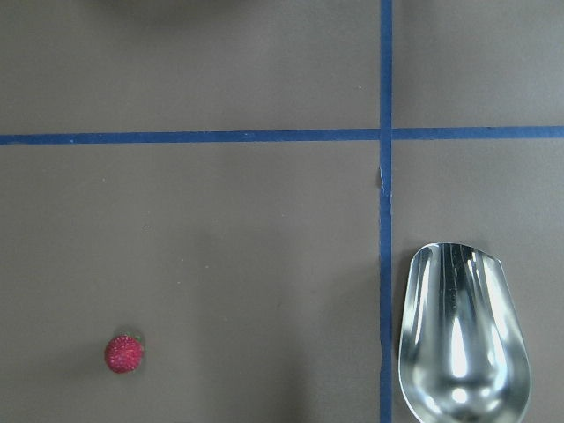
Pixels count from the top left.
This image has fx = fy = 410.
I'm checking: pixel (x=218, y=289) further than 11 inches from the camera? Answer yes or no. yes
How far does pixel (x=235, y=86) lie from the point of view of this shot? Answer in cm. 37.0 centimetres
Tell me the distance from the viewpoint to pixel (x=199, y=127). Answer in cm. 37.2 centimetres
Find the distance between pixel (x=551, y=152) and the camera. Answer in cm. 34.5 centimetres
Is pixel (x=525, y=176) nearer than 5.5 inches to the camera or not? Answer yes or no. no
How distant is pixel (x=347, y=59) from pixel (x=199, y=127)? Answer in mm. 146 millimetres
